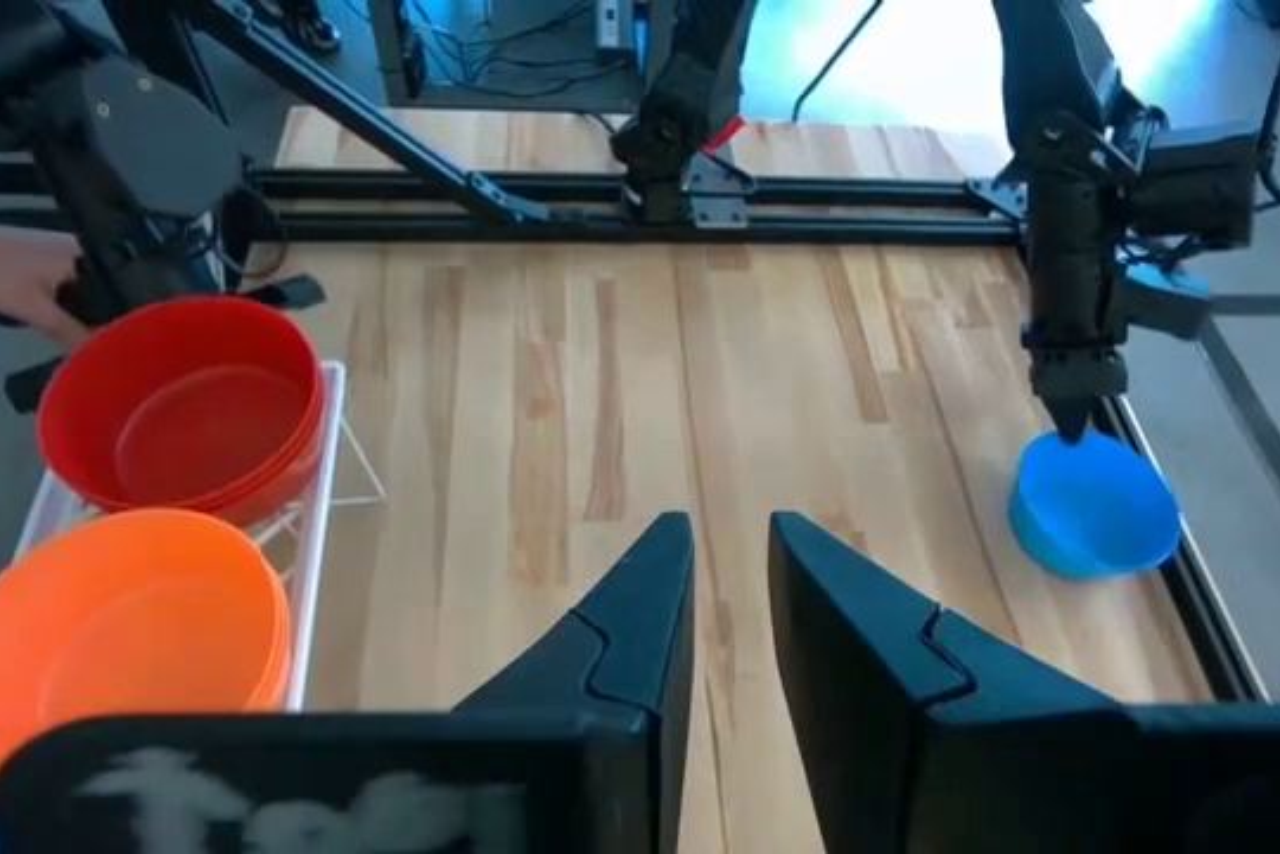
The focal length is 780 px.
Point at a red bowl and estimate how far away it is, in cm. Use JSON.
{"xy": [186, 399], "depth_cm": 41.4}
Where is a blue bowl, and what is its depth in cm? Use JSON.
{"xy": [1096, 523], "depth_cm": 59.7}
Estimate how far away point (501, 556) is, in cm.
54.5
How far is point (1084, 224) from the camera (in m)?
0.489
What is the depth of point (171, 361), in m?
0.406
